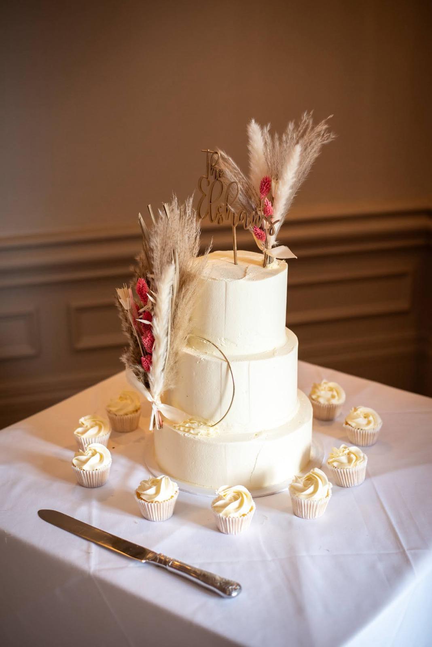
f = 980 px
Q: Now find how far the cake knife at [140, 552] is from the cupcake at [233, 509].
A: 0.14 metres
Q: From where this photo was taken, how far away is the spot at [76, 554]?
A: 1.33 metres
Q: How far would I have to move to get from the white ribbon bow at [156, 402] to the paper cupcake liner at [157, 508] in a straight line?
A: 0.16 metres
